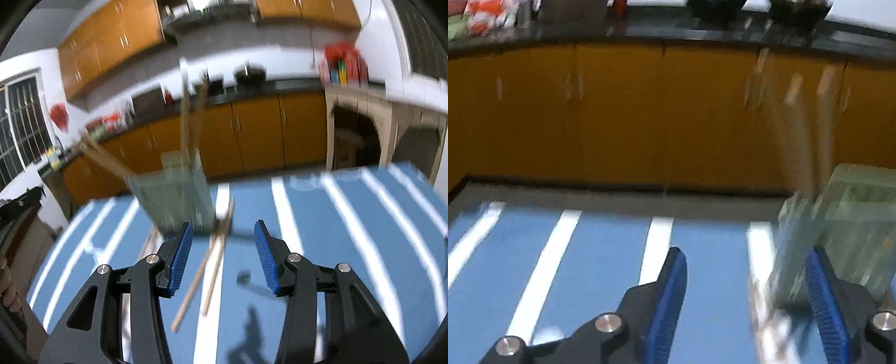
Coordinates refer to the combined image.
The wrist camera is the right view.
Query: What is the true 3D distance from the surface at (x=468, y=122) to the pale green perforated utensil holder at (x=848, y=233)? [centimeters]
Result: Approx. 185.6 cm.
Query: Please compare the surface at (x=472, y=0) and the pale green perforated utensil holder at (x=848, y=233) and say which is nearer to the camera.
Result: The pale green perforated utensil holder at (x=848, y=233).
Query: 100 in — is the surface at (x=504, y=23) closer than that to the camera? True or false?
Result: True.
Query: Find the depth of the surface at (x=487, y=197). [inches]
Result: Approx. 66.7 in.
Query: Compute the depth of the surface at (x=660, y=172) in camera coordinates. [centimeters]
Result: Approx. 164.0 cm.
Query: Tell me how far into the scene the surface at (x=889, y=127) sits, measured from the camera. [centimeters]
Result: Approx. 138.2 cm.
